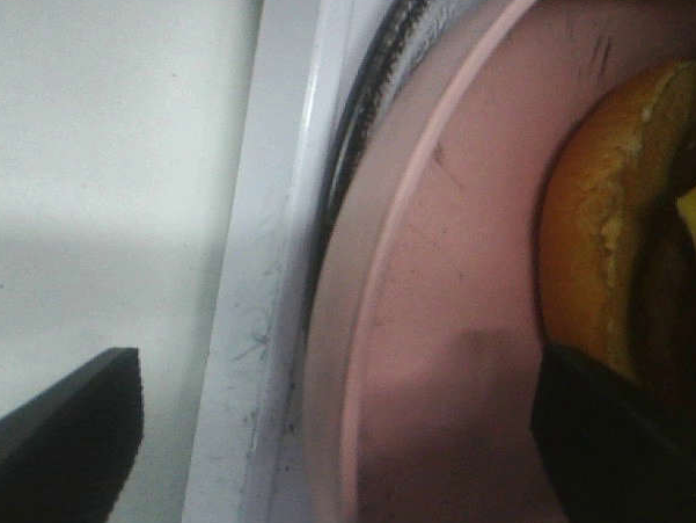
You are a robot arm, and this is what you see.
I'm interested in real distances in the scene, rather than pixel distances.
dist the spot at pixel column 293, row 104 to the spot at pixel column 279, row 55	13 millimetres.
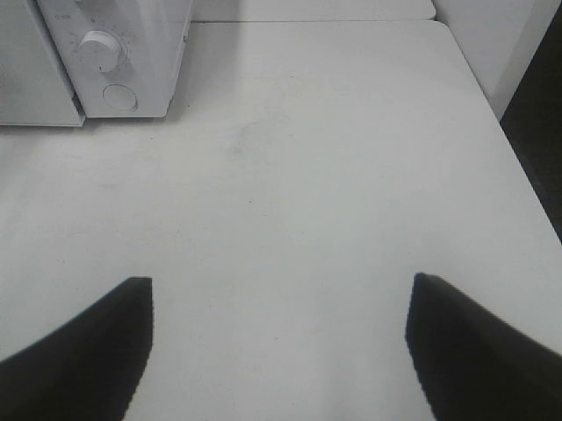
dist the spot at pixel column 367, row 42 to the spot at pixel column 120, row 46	369 millimetres.
